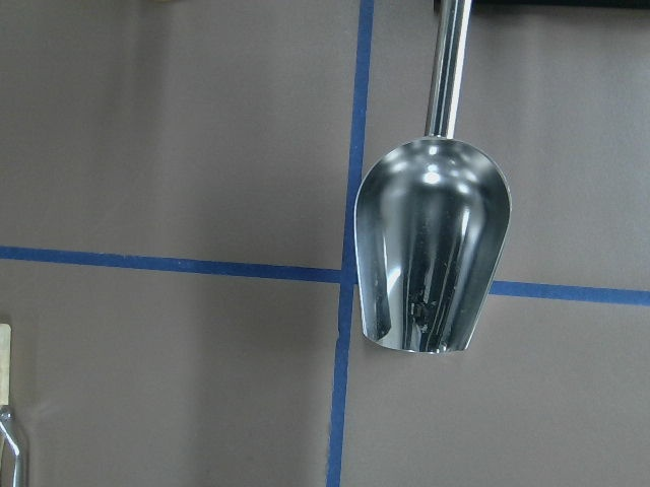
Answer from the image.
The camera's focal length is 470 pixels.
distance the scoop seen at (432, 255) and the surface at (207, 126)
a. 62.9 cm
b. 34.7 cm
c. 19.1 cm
c
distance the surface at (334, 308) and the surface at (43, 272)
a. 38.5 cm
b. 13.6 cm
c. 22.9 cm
c
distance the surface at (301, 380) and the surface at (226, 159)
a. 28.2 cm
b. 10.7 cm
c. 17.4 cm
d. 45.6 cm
c
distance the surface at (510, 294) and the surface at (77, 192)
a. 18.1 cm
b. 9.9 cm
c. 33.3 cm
c
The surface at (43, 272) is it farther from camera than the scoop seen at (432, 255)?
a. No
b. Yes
b
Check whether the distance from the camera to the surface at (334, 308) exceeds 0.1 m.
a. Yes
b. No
a
